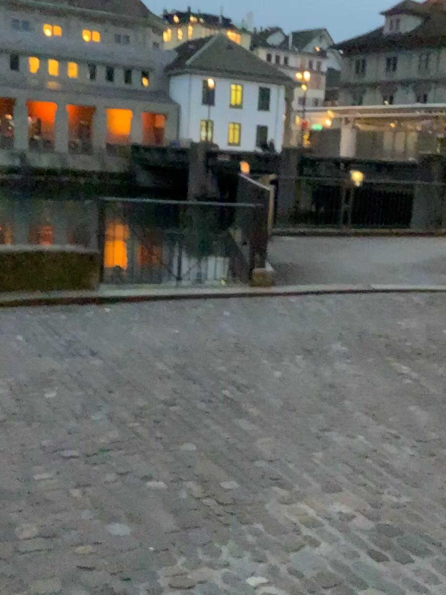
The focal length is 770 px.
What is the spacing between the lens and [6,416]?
13.9 ft

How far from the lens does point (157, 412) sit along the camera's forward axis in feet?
14.3

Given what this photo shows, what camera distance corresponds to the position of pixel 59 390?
476 centimetres

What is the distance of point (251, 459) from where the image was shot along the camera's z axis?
12.2 feet

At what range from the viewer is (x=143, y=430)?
4.07 meters

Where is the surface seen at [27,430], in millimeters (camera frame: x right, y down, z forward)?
(-1001, 687, 4006)

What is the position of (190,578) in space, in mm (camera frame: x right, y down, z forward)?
(-107, 929, 2563)

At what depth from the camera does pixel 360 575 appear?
2.61 m

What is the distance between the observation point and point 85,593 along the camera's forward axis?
8.05ft

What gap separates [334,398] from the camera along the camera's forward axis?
4865 mm

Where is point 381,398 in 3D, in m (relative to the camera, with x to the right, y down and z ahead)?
(1.02, 0.65, 4.92)

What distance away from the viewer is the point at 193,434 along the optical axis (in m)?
4.04
